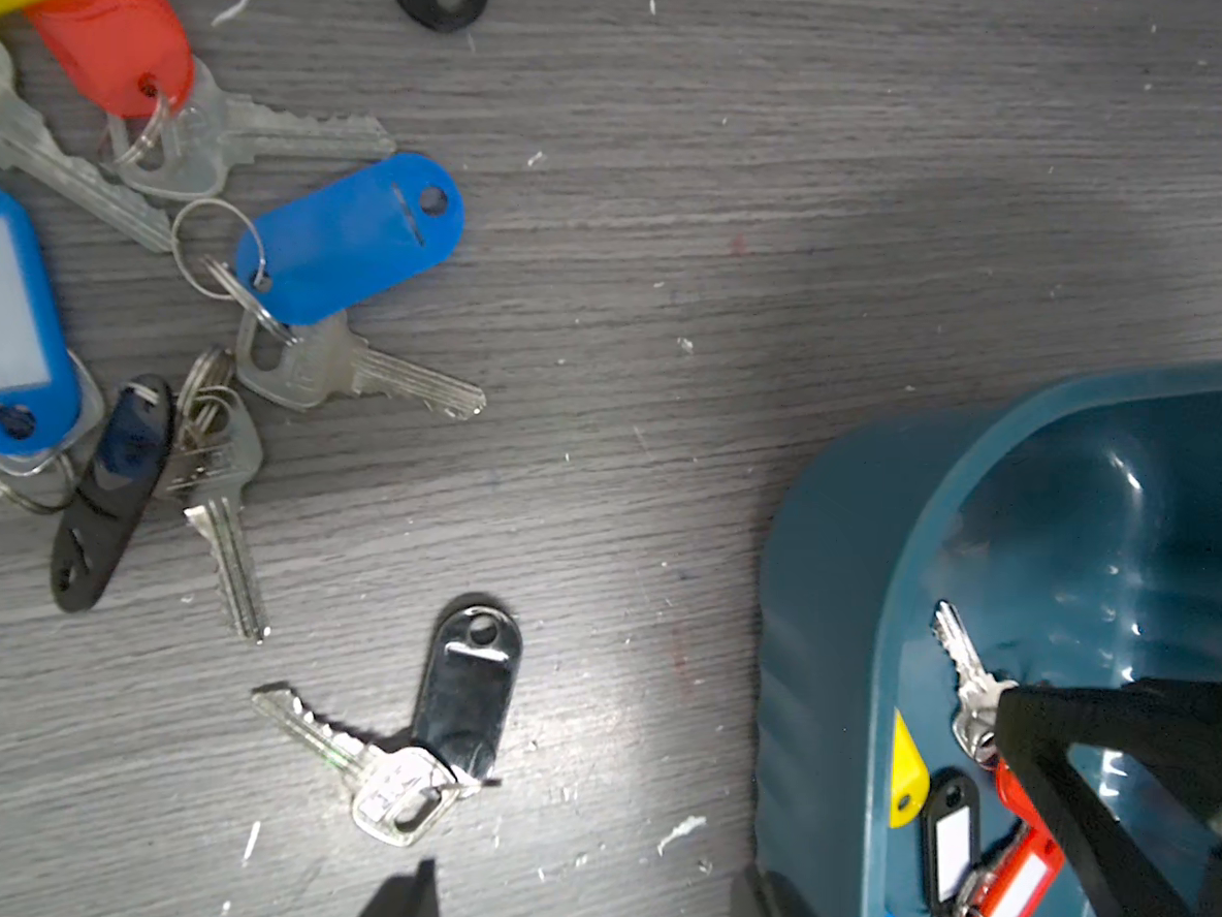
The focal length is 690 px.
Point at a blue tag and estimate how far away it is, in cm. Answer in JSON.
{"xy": [358, 235], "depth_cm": 14.5}
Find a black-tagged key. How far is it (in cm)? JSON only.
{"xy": [131, 455], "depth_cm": 13.1}
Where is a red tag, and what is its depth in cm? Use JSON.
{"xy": [110, 29], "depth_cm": 12.7}
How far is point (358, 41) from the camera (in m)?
0.14
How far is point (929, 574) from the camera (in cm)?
20.2
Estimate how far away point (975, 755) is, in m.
0.22
